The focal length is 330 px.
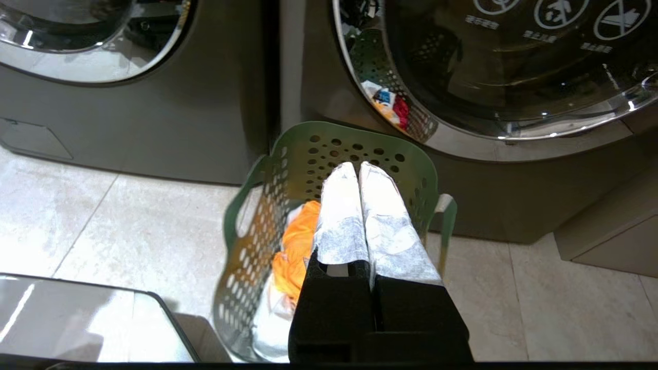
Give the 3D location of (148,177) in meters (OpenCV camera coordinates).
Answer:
(-0.454, -0.023, 0.833)

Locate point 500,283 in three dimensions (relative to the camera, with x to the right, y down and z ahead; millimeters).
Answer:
(403, 228, 769)

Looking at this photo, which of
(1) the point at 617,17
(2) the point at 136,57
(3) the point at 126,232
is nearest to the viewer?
(1) the point at 617,17

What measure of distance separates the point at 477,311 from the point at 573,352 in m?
0.212

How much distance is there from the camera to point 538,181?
24.15 inches

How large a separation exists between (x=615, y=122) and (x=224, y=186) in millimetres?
782

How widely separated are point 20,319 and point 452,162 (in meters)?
0.693

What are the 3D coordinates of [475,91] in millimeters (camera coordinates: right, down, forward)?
(214, -139, 479)

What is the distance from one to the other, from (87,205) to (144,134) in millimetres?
252

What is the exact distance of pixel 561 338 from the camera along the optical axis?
71.3cm

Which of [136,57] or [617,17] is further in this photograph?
[136,57]

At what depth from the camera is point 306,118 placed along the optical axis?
1.940ft

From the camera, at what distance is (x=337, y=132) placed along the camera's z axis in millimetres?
581

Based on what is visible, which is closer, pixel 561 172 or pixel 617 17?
pixel 617 17

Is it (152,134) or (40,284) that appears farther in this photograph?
(152,134)

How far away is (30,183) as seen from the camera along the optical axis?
78.7cm

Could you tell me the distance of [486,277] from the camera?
774 mm

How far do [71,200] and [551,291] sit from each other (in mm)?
1156

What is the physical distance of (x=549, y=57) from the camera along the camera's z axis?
1.387ft

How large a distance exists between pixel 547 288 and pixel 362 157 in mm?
566

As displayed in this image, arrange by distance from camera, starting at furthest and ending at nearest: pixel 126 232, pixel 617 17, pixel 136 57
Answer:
pixel 126 232, pixel 136 57, pixel 617 17

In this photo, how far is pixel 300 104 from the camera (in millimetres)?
568

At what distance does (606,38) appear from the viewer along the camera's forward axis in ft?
1.292
